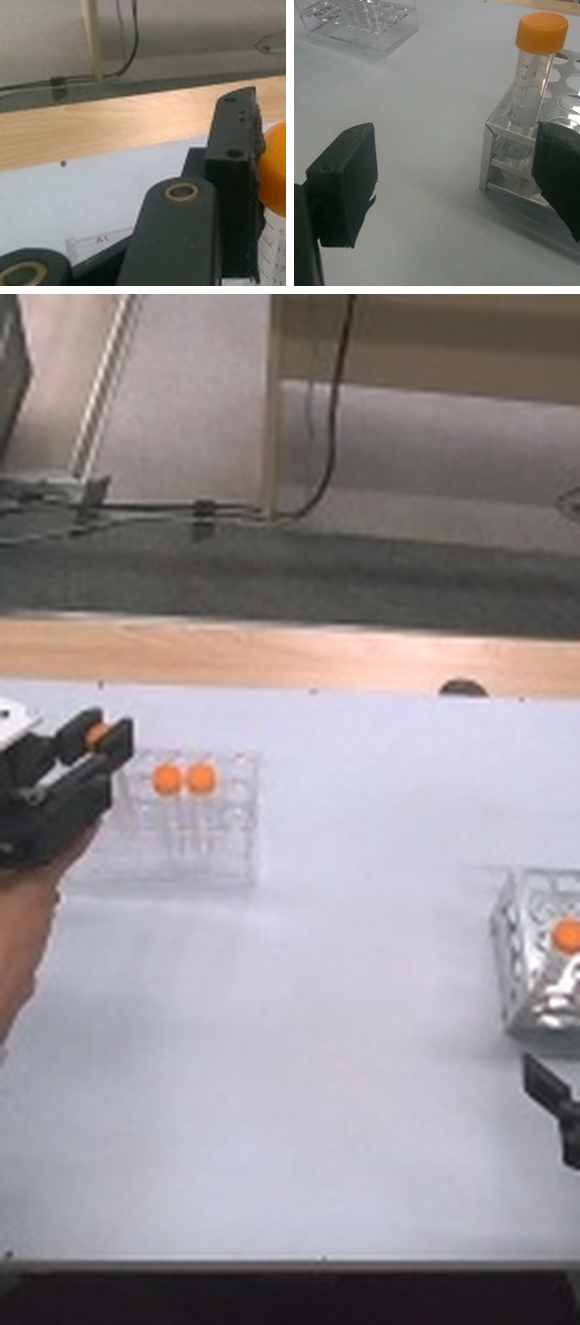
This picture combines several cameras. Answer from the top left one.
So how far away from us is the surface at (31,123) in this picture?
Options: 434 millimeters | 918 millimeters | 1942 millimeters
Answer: 434 millimeters
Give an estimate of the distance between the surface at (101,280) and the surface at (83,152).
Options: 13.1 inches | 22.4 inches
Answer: 13.1 inches
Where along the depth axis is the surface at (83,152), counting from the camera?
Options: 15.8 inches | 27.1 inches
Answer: 15.8 inches
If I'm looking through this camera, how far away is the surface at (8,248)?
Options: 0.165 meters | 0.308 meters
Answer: 0.308 meters
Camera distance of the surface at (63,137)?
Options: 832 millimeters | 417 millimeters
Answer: 417 millimeters
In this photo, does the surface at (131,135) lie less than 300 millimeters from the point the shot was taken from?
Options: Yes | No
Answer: No
